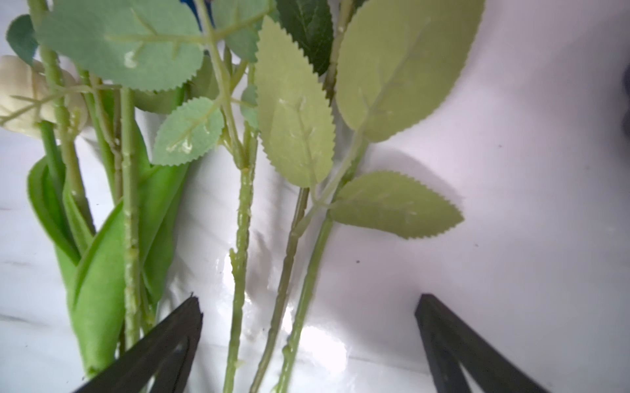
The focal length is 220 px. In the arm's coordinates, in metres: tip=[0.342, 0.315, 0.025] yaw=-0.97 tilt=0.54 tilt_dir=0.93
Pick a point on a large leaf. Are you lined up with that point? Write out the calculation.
Large leaf: at (408, 40)
Going straight down, the gripper lands at: (313, 302)
Gap right in the picture: about 0.035 m
Gap up in the picture: about 0.092 m
Picture right, in the arm's axes = (cos(yaw), sin(yaw)) = (cos(-0.97), sin(-0.97)) = (0.565, -0.825)
Picture up, in the arm's axes = (-sin(yaw), cos(yaw)) = (0.825, 0.565)
Move = gap right * picture right + gap up * picture up = 0.035 * (0.565, -0.825) + 0.092 * (0.825, 0.565) = (0.096, 0.023) m
Target = tip + move = (0.342, 0.315) + (0.096, 0.023) = (0.438, 0.338) m
Distance to move = sqrt(0.096^2 + 0.023^2) = 0.099 m
Lined up (within 0.02 m)? 0.099 >= 0.02, so no
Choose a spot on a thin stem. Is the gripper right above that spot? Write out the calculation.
Thin stem: at (303, 197)
Going straight down, the gripper lands at: (313, 302)
Gap right in the picture: about -0.004 m
Gap up in the picture: about 0.047 m
Picture right, in the arm's axes = (cos(yaw), sin(yaw)) = (cos(-0.97), sin(-0.97)) = (0.565, -0.825)
Picture up, in the arm's axes = (-sin(yaw), cos(yaw)) = (0.825, 0.565)
Move = gap right * picture right + gap up * picture up = -0.004 * (0.565, -0.825) + 0.047 * (0.825, 0.565) = (0.037, 0.030) m
Target = tip + move = (0.342, 0.315) + (0.037, 0.030) = (0.379, 0.345) m
Distance to move = sqrt(0.037^2 + 0.030^2) = 0.048 m
Lined up (within 0.02 m)? 0.048 >= 0.02, so no
